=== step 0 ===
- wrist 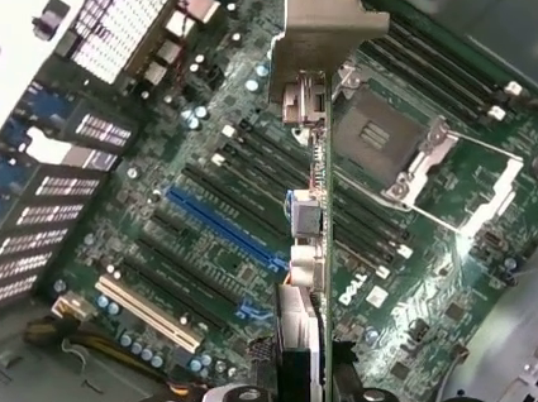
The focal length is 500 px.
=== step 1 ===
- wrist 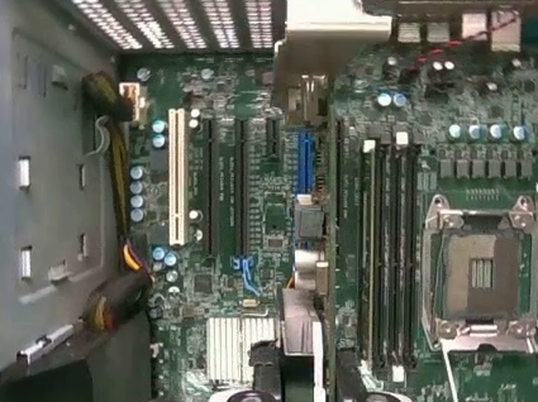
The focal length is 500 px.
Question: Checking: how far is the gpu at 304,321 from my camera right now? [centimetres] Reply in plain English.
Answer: Seen from the camera, the gpu at 304,321 lies at a depth of 14.1cm.

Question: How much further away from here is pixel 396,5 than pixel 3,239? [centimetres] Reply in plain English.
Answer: The extra depth of pixel 396,5 over pixel 3,239 is 9.7cm.

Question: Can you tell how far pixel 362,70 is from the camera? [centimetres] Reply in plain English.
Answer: The picture puts pixel 362,70 at a depth of 32.5cm.

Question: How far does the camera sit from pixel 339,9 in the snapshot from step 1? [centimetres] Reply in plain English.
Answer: In camera coordinates, pixel 339,9 in the snapshot from step 1 has a depth of 11.6cm.

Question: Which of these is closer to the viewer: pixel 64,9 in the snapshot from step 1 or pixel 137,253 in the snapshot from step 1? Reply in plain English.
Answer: Pixel 64,9 in the snapshot from step 1 and pixel 137,253 in the snapshot from step 1 differ in depth, and the closer of them is pixel 64,9 in the snapshot from step 1.

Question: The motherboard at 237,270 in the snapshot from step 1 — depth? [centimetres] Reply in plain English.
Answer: The depth of the motherboard at 237,270 in the snapshot from step 1 is 32.6cm.

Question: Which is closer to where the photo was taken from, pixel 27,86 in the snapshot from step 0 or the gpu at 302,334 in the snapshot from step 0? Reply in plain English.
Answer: From the camera's viewpoint, the closer of pixel 27,86 in the snapshot from step 0 and the gpu at 302,334 in the snapshot from step 0 is the gpu at 302,334 in the snapshot from step 0.

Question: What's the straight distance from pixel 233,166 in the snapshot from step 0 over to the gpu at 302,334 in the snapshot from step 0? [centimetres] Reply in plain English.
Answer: A string stretched from pixel 233,166 in the snapshot from step 0 to the gpu at 302,334 in the snapshot from step 0 would measure 23.0cm.

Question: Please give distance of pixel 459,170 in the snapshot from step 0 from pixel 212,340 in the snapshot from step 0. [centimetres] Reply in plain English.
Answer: Taking depth into account, pixel 459,170 in the snapshot from step 0 and pixel 212,340 in the snapshot from step 0 are 21.9cm apart.

